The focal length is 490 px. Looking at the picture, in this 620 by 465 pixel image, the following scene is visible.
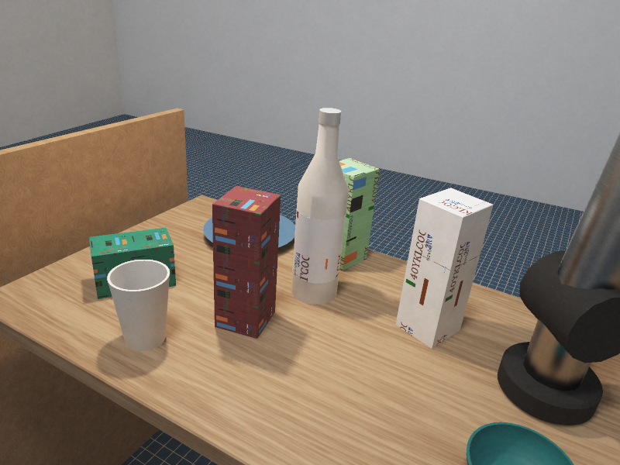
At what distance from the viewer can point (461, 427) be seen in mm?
588

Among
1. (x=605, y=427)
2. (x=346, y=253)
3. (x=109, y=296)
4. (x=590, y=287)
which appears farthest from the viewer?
(x=346, y=253)

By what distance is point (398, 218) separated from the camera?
8.862 ft

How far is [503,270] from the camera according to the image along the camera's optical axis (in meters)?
2.270

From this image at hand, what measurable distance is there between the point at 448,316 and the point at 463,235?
5.32 inches

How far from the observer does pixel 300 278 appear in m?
0.778

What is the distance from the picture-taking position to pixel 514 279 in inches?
86.97

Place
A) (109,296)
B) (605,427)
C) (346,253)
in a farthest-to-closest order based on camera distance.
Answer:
(346,253) > (109,296) > (605,427)

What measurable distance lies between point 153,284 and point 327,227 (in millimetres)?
260

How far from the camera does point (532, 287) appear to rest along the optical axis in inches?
23.78

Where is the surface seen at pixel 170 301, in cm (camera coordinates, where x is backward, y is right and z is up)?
(-76.7, -21.6, -10.8)

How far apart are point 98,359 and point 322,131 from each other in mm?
427

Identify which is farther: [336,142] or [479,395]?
[336,142]

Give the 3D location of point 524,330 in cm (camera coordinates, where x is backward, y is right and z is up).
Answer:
(-76.7, 33.3, -15.3)

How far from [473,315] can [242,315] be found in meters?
0.373

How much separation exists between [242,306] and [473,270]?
1.078 feet

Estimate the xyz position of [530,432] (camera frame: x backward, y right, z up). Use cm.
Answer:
(-54.7, 24.5, -22.2)

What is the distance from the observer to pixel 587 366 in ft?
1.965

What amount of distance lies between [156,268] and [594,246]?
0.535 meters

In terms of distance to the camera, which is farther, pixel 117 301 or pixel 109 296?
pixel 109 296

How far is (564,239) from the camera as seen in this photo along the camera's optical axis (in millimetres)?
2609

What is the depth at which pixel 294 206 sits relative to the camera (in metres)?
2.738

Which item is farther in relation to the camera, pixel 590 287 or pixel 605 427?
pixel 605 427
